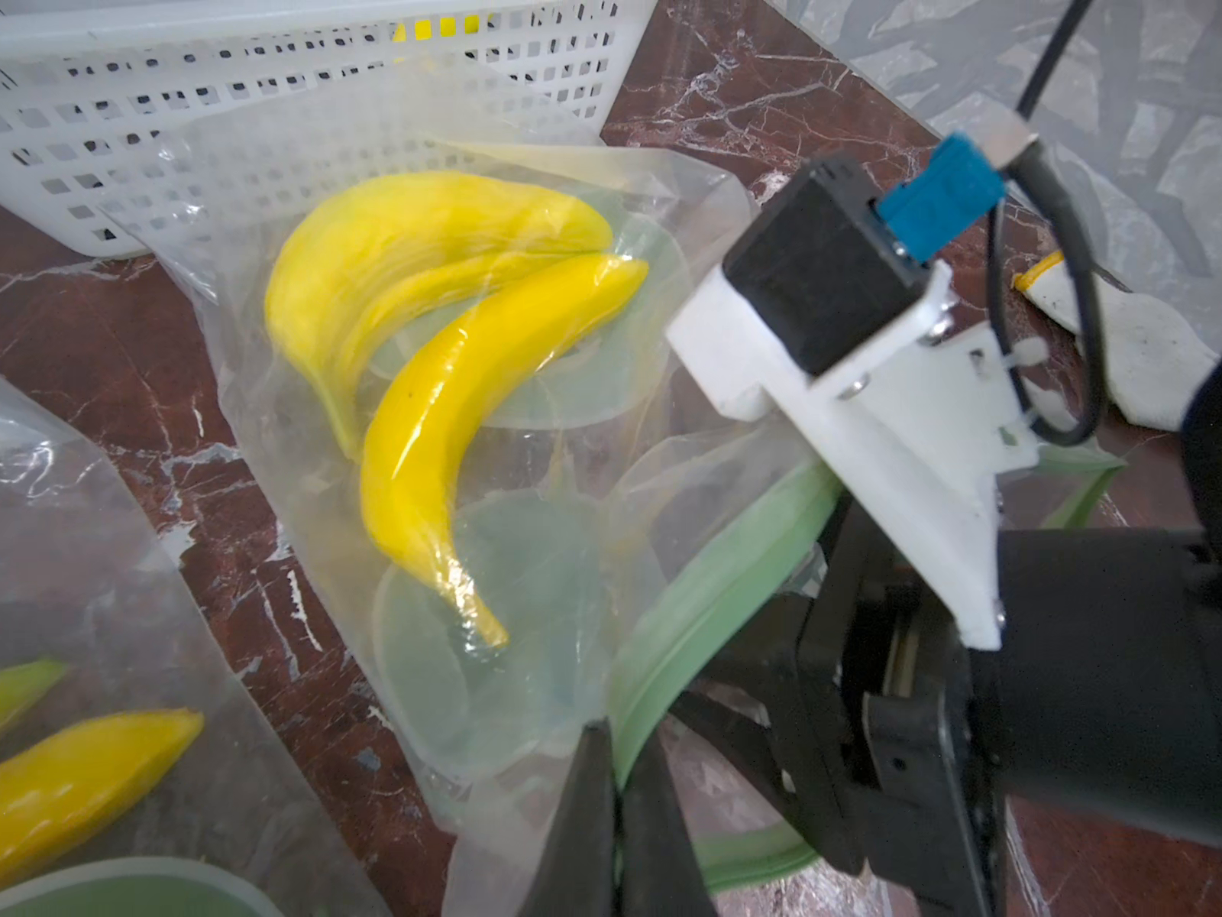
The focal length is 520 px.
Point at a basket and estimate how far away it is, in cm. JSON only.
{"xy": [36, 90], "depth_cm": 16.6}
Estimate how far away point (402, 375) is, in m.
0.18
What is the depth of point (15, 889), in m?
0.12
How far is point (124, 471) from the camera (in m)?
0.20
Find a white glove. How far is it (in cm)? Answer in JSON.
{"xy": [1161, 361], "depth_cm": 31.9}
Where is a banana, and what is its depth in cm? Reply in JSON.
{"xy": [407, 224], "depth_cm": 19.8}
